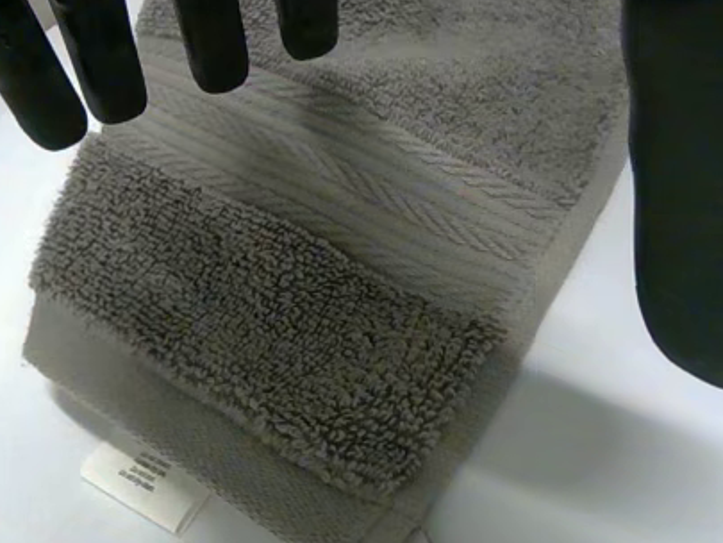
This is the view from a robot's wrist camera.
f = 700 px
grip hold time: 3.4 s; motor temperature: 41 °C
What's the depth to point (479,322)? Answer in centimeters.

18.4 centimeters

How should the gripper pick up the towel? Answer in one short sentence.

Pinch a fold of the fabric firmly and lift it slowly, without pulling on the tag.

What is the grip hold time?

3.4 s

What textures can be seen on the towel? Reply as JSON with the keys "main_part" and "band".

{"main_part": "looped, fluffy pile", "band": "flat weave with slanted, rope-like ridges"}

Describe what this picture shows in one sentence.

A grey towel with a woven band and a small white tag lies on a white surface, with black gripper fingers at the edges of the view.

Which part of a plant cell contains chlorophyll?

The chloroplasts

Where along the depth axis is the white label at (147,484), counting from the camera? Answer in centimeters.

18.0 centimeters

